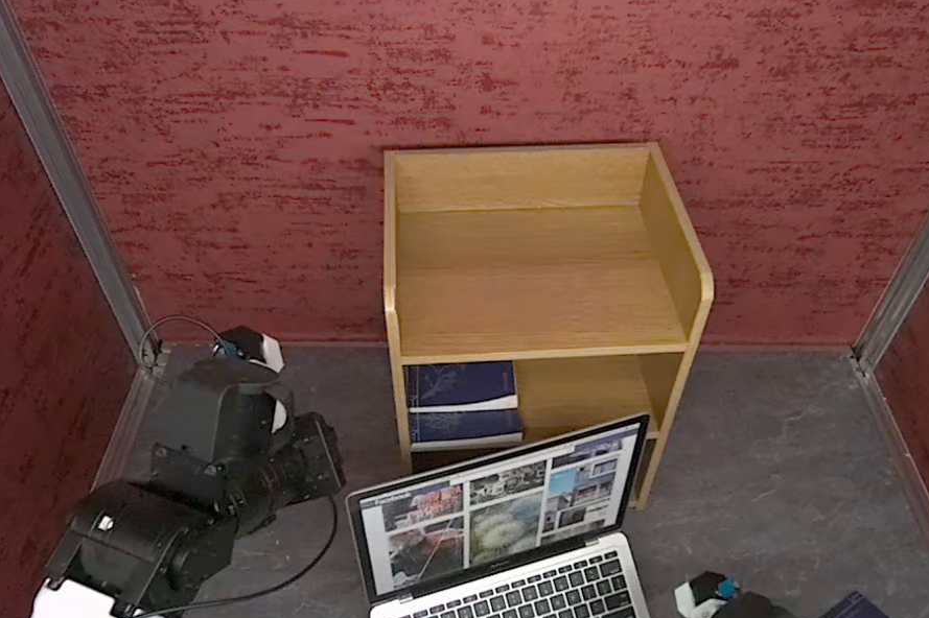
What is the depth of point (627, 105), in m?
0.945
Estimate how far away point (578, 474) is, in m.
0.759
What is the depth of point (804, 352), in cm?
123.3
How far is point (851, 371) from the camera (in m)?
1.219
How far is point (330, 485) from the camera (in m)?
0.601
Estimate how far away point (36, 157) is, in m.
0.967
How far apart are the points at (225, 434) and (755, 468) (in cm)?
83.3
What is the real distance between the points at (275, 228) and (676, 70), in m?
0.582
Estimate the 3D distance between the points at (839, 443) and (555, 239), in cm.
55.0
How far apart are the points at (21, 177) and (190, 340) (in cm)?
37.4
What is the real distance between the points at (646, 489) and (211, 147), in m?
0.730
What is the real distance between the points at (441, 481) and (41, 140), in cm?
71.0
